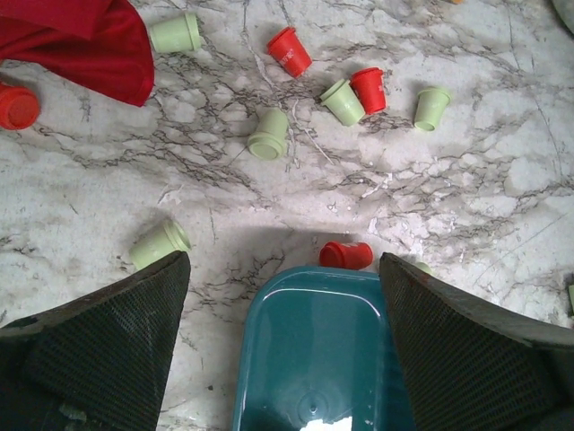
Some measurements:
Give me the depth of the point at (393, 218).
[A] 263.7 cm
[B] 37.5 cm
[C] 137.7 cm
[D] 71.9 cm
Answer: [B]
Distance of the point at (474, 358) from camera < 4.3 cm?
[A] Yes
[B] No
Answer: [B]
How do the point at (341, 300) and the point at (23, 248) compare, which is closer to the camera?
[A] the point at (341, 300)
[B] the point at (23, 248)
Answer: [B]
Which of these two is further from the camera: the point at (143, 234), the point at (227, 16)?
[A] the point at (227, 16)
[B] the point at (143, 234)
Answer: [A]
